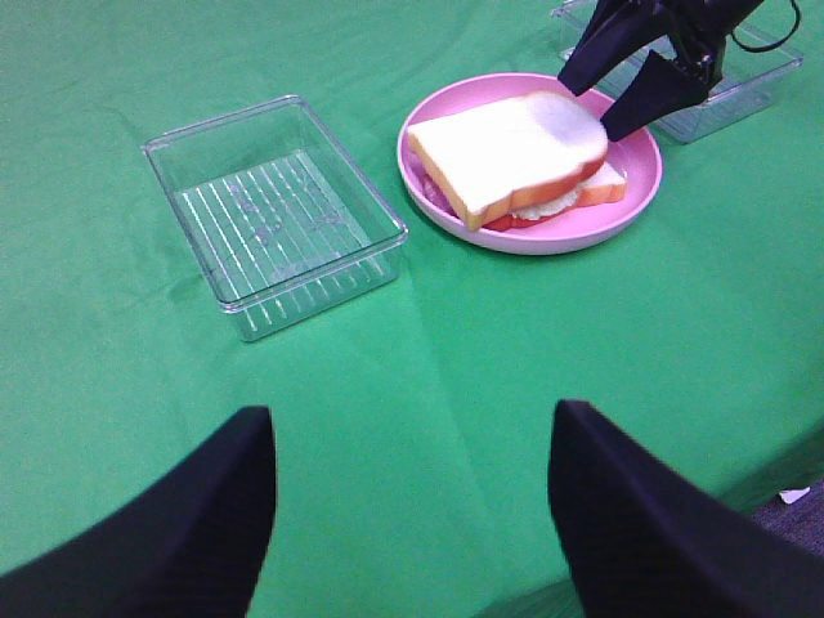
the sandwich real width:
14.2 cm
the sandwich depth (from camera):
48.1 cm
